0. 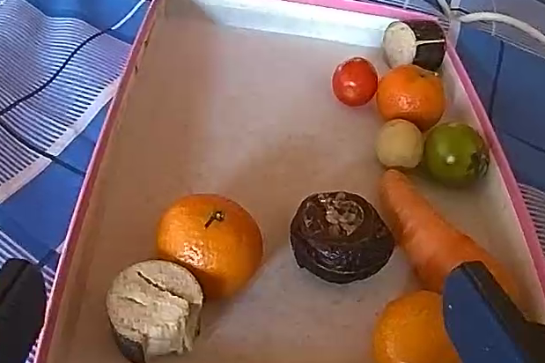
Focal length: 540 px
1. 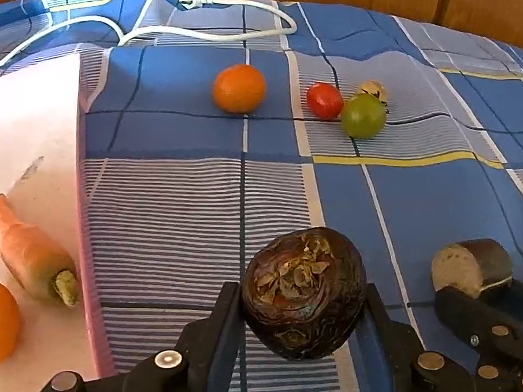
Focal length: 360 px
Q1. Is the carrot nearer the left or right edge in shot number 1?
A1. left

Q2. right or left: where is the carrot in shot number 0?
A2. right

